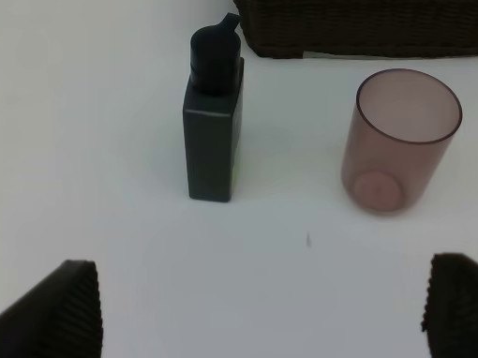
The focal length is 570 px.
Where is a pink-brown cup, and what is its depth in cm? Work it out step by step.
Location: (406, 121)
Endpoints: (356, 203), (426, 74)
Span in the image = √((426 - 356)² + (203 - 74)²) = 147 px
Actual span ≈ 10.8 cm
Distance from the camera = focal length · actual span / span in the image = 570 · 10.8 / 147 = 41.9 cm
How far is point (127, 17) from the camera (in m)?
0.586
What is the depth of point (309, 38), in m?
0.526
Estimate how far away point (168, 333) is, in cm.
37.6
